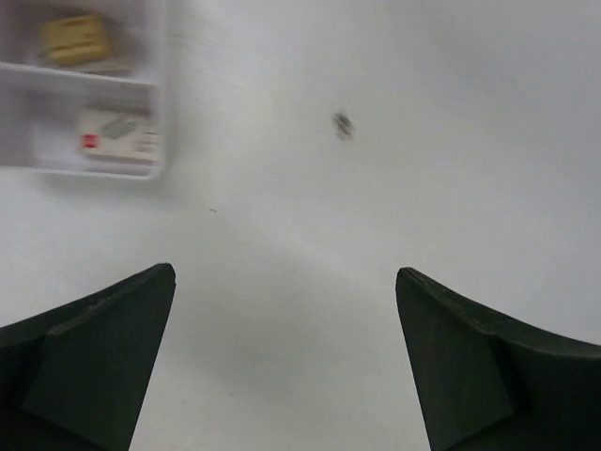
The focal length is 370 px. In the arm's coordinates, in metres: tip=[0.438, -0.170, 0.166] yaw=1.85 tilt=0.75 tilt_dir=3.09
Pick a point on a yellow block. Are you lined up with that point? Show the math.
Yellow block: at (72, 38)
Going straight down, the gripper lands at: (237, 220)
Error right in the image: about -0.097 m
Error up in the image: about 0.116 m
Image right, in the arm's axes = (cos(yaw), sin(yaw)) = (cos(1.85), sin(1.85)) = (-0.276, 0.961)
Image up, in the arm's axes = (-sin(yaw), cos(yaw)) = (-0.961, -0.276)
Move = error right * image right + error up * image up = -0.097 * (-0.276, 0.961) + 0.116 * (-0.961, -0.276) = (-0.085, -0.125) m
New position = tip + move = (0.438, -0.170) + (-0.085, -0.125) = (0.353, -0.295) m
Length of the move = sqrt((-0.085)^2 + (-0.125)^2) = 0.151 m
Lined up (within 0.02 m)? 0.151 >= 0.02, so no
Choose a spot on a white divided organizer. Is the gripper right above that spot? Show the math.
White divided organizer: at (160, 89)
Going straight down, the gripper lands at: (237, 220)
Error right in the image: about -0.051 m
Error up in the image: about 0.094 m
Image right, in the arm's axes = (cos(yaw), sin(yaw)) = (cos(1.85), sin(1.85)) = (-0.276, 0.961)
Image up, in the arm's axes = (-sin(yaw), cos(yaw)) = (-0.961, -0.276)
Move = error right * image right + error up * image up = -0.051 * (-0.276, 0.961) + 0.094 * (-0.961, -0.276) = (-0.076, -0.075) m
New position = tip + move = (0.438, -0.170) + (-0.076, -0.075) = (0.362, -0.245) m
Length of the move = sqrt((-0.076)^2 + (-0.075)^2) = 0.107 m
Lined up (within 0.02 m)? 0.107 >= 0.02, so no
